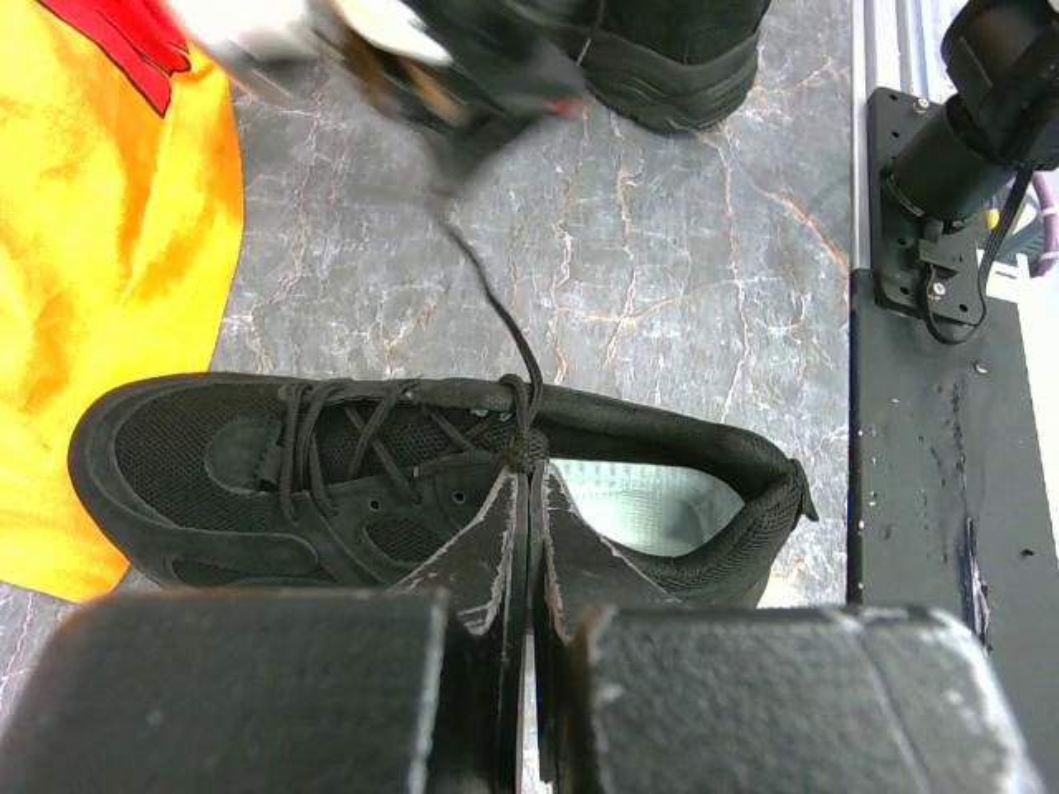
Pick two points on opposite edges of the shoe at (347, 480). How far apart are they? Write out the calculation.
Physical span ~ 25.8 cm
Edge pixels: (71, 475), (805, 490)
Span in the image = sqrt((805 - 71)**2 + (490 - 475)**2) = 734 px
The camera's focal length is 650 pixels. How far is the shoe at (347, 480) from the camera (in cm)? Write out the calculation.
Depth = focal length * physical span / span in the image = 650 * 25.8 / 734 = 22.8 cm
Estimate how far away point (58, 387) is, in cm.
27.6
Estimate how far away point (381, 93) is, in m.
0.239
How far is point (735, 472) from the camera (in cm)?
22.7
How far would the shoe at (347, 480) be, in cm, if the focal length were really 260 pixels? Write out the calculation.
Depth = focal length * physical span / span in the image = 260 * 25.8 / 734 = 9.1 cm
